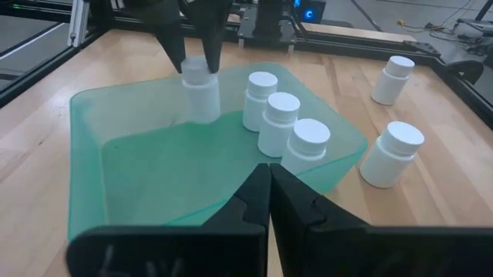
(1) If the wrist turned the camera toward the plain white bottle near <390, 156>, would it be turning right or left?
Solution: Right
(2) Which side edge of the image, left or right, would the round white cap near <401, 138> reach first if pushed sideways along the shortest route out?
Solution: Right
